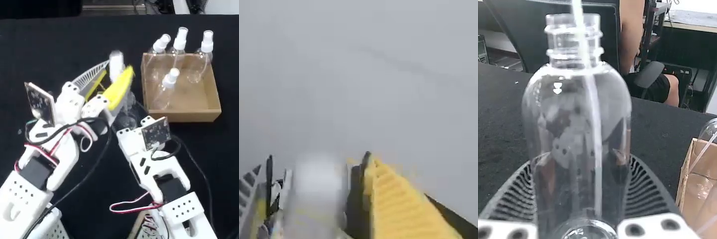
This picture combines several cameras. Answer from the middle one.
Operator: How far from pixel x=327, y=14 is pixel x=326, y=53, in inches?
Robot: My estimate is 4 inches.
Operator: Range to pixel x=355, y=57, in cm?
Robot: Around 95 centimeters.
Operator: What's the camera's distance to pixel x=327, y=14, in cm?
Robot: Close to 102 centimeters.
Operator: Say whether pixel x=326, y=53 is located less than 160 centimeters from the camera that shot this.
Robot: Yep.
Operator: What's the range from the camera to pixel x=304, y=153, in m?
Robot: Estimated at 1.10 meters.
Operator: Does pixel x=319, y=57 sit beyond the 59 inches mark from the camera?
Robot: Nope.
